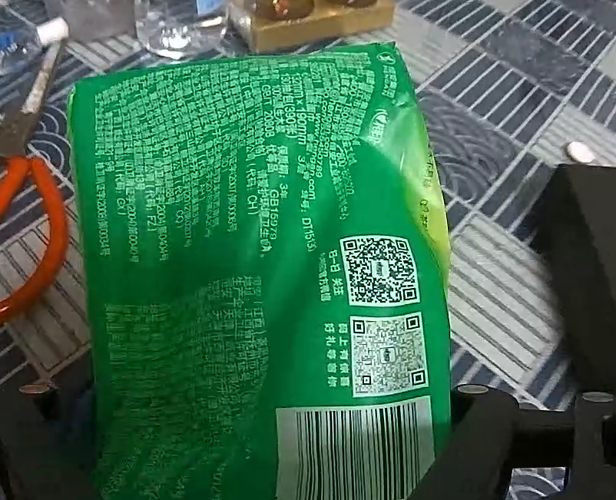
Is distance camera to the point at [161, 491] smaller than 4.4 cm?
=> no
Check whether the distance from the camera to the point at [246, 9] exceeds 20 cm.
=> yes
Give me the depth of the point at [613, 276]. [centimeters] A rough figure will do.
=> about 23 cm
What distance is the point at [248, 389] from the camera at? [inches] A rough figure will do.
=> about 4 in
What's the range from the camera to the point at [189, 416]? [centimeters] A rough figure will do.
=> about 10 cm
